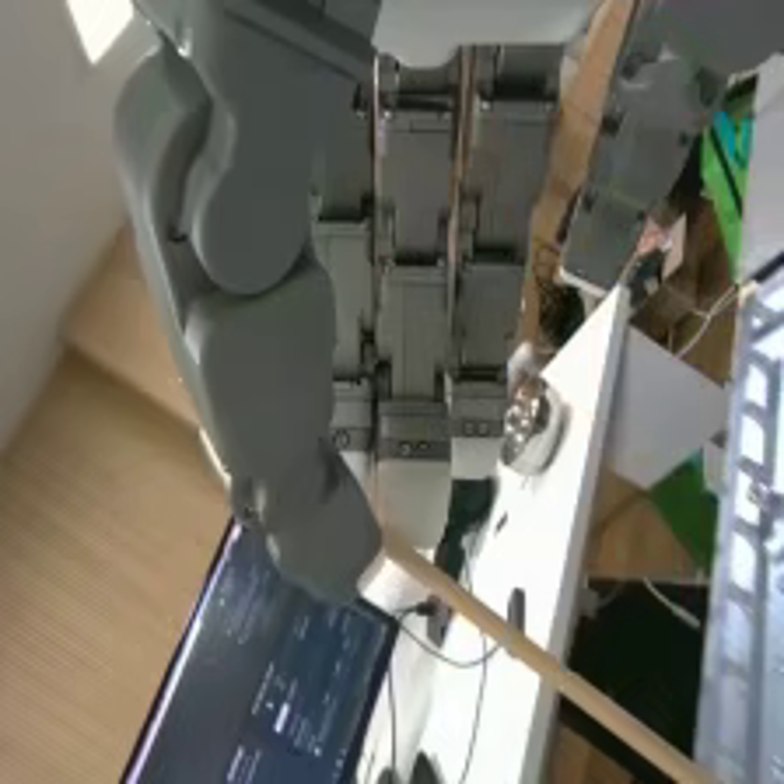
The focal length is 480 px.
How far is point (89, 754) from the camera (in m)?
2.084
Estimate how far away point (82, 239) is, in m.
2.399
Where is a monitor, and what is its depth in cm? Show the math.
Pixel: (264, 666)
Opposite edges: (177, 652), (364, 731)
Size in pixels = √((364 − 177)² + (731 − 652)²) = 203 px
Real size ≈ 32.3 cm
Distance from the camera = focal length × real size ÷ size in pixels = 480 × 32.3 ÷ 203 = 76.4 cm
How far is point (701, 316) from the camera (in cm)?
178.3
